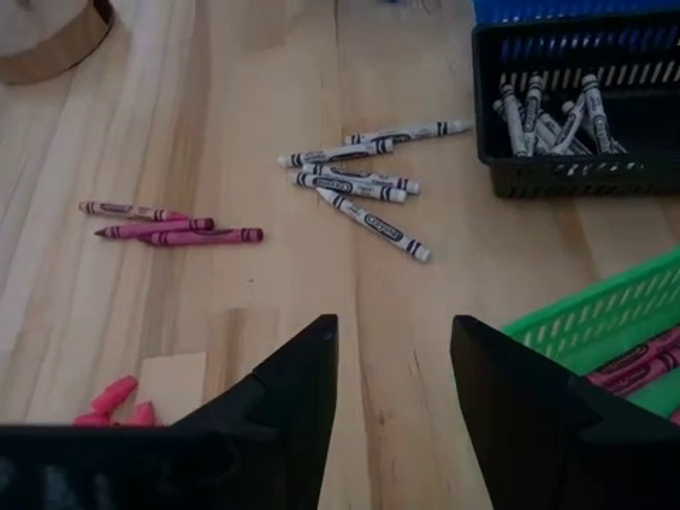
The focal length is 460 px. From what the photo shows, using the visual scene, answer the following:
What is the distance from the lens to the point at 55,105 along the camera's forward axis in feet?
1.399

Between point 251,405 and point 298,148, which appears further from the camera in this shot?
point 298,148

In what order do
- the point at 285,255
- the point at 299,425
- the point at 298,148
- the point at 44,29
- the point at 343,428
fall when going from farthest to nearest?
the point at 44,29, the point at 298,148, the point at 285,255, the point at 343,428, the point at 299,425

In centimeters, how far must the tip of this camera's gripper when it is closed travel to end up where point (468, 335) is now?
2.1

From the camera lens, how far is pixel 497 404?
0.079m

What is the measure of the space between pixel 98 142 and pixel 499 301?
342mm

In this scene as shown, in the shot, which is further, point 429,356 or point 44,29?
point 44,29

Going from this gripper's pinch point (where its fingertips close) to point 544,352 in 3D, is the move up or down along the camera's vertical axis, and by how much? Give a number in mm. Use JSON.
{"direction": "down", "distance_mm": 27}

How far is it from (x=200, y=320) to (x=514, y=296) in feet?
0.615

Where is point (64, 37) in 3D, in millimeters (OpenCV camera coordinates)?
(-253, -200, 430)

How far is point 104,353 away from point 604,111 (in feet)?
1.115

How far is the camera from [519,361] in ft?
0.256

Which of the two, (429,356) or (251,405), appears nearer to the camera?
(251,405)

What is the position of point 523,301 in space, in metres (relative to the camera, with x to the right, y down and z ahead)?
(0.102, 0.026, 0.250)

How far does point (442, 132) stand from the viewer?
31.6cm

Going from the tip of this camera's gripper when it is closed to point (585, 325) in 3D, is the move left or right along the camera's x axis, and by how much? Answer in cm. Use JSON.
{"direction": "right", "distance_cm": 10.2}

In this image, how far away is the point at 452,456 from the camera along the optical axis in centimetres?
22.1

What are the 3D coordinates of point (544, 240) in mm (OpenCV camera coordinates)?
(121, -9, 265)

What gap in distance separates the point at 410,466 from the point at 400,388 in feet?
0.125

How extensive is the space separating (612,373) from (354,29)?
0.330 m

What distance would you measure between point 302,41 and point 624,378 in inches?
13.78

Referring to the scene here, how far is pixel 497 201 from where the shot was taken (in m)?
0.284

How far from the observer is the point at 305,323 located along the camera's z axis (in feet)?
0.888

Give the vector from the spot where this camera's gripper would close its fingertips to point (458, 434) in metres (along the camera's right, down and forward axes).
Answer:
(0.045, 0.069, 0.116)

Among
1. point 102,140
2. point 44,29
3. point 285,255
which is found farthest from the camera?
point 44,29

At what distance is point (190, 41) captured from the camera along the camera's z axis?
0.432m

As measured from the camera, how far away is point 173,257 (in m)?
0.314
